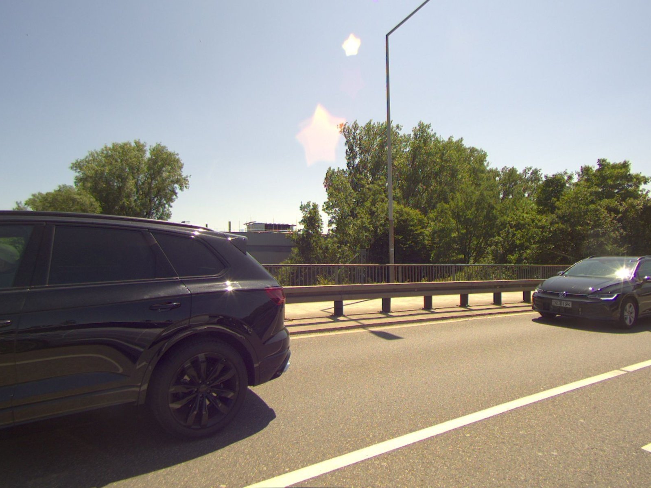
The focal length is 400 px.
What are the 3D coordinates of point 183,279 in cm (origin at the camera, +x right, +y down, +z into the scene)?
(-112, 27, 310)

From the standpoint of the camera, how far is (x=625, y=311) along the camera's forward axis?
8.67 m

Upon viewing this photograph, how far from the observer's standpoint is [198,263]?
334 centimetres

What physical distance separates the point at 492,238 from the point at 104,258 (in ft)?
152

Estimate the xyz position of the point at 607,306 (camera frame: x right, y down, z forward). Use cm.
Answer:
(576, 122, 850)

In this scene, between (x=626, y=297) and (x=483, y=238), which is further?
(x=483, y=238)

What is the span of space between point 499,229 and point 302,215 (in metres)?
19.8

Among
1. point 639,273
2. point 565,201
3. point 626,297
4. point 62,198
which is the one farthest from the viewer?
point 62,198

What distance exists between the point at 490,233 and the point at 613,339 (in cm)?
3881

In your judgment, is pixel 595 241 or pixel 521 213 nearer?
pixel 595 241

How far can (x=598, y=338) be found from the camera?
7153 mm

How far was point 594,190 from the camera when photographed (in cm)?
3090

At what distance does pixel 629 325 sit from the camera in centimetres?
837

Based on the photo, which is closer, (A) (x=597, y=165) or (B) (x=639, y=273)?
(B) (x=639, y=273)

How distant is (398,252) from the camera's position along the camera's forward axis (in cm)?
4721

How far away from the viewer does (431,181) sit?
67.8 metres

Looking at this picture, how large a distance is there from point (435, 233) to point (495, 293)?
32.1 m

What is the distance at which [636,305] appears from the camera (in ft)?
29.3

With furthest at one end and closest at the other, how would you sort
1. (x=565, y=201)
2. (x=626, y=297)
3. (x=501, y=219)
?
(x=501, y=219) → (x=565, y=201) → (x=626, y=297)

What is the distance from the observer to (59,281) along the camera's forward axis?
113 inches

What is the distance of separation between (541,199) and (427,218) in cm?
1803

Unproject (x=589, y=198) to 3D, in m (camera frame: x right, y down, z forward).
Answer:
(19.73, -3.27, 31.03)

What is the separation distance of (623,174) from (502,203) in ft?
46.7
